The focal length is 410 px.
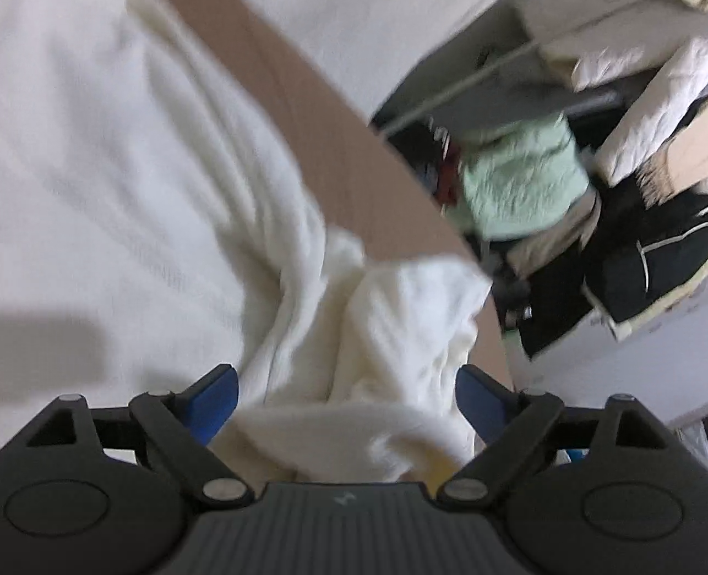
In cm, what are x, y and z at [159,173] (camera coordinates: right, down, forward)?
(-11.3, -6.7, 21.4)

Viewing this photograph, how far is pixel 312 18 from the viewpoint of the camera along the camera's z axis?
67.1 centimetres

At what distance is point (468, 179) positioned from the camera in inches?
50.19

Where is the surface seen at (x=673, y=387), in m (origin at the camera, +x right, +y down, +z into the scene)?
(2.258, 0.697, 2.175)

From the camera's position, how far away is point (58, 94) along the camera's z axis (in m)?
0.164

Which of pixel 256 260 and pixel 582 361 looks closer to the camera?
pixel 256 260

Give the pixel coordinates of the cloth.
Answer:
(394, 332)

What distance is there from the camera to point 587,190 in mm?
1233

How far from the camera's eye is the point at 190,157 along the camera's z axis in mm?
235

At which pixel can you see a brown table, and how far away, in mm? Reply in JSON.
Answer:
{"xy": [284, 78], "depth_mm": 429}

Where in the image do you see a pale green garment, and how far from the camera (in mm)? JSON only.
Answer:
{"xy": [521, 183], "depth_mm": 1214}

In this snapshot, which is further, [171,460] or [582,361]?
[582,361]

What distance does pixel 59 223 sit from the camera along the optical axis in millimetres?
155

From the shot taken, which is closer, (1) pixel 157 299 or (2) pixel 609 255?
(1) pixel 157 299

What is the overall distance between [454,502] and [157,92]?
0.893ft

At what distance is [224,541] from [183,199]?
0.702 feet

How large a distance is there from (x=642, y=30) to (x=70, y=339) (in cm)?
122.1

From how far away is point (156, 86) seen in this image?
223mm

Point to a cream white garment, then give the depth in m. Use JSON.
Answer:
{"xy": [80, 172], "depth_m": 0.171}

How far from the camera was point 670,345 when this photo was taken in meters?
2.201

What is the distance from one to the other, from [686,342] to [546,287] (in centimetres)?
164.6
